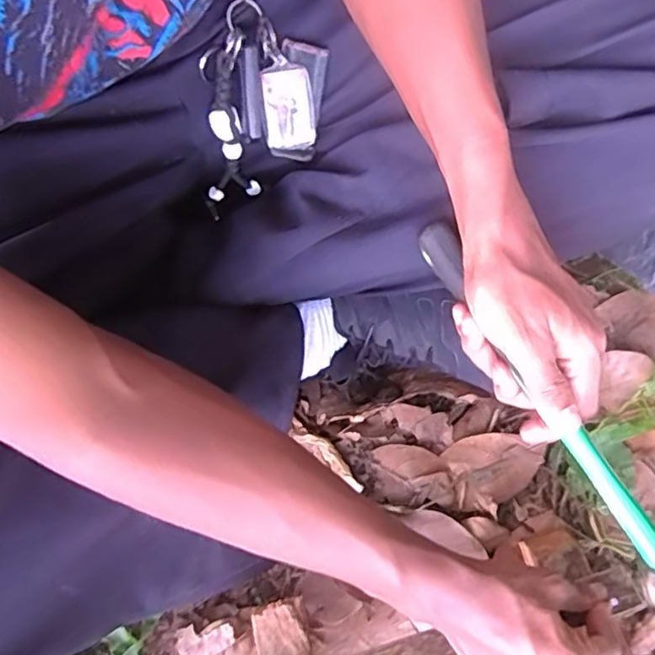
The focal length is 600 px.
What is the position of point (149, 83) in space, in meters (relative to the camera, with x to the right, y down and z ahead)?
(-0.116, -0.159, 0.405)

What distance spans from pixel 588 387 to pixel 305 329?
0.21m

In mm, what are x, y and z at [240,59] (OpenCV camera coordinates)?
(-57, -179, 411)

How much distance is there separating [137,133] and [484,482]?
367 millimetres

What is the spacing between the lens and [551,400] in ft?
1.05

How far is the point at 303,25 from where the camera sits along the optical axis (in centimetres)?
42.9

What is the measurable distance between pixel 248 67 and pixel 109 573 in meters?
0.34

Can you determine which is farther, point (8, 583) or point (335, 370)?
point (335, 370)

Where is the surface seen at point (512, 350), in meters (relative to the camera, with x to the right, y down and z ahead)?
(0.101, 0.013, 0.319)

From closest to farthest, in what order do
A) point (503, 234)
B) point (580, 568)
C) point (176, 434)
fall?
point (176, 434), point (503, 234), point (580, 568)

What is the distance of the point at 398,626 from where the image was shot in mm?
444

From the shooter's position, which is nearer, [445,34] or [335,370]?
[445,34]

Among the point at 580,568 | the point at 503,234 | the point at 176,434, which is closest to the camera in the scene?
the point at 176,434

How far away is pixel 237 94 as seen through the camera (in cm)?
42.2

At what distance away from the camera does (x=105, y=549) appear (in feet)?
1.21

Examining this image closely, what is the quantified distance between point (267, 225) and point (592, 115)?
21.9 cm

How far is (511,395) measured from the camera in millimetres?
356

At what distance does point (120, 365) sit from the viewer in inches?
11.56

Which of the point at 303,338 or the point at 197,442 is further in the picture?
the point at 303,338

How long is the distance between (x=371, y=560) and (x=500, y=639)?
0.10 m

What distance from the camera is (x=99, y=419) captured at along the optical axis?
0.898 ft

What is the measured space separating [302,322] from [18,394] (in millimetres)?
238

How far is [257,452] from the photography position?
0.32 meters
